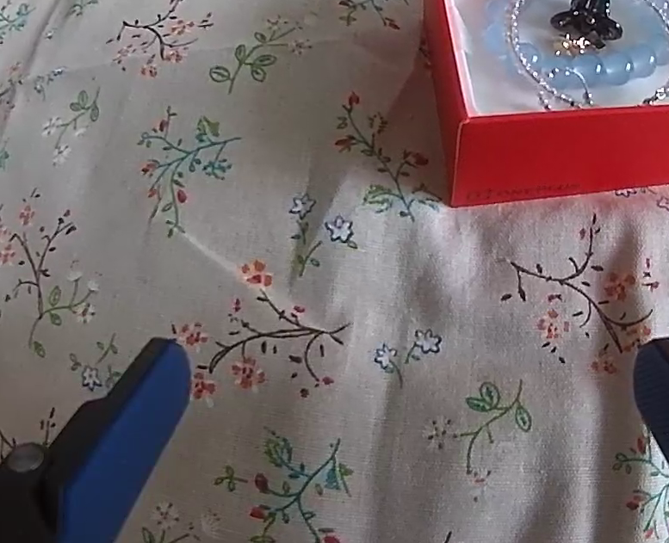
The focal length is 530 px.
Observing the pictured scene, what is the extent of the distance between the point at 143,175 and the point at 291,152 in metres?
0.06

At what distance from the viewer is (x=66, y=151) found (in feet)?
0.71

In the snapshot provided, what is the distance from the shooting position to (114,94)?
219mm

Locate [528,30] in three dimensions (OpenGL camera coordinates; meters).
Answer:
(0.064, 0.080, -0.156)

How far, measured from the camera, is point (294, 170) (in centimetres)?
19.0

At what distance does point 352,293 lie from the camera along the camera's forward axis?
0.18 m

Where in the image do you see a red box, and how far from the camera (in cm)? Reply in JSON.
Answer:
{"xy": [647, 159], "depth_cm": 15.0}

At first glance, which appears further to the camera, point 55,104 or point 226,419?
point 55,104

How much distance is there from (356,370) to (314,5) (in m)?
0.15

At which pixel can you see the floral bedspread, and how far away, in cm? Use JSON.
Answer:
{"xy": [173, 136], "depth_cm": 20.5}

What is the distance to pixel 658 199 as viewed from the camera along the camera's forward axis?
6.62 inches

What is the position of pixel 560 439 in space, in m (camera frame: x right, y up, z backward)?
(0.071, -0.057, -0.155)

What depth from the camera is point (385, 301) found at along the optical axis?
0.575ft

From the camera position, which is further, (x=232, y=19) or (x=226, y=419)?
(x=232, y=19)

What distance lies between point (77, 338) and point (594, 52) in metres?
0.21

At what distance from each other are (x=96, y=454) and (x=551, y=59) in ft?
0.53

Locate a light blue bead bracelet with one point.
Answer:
[611,75]

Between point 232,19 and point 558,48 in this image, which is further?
point 232,19

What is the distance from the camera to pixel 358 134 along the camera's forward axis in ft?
0.62

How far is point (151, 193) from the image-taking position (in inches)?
7.84
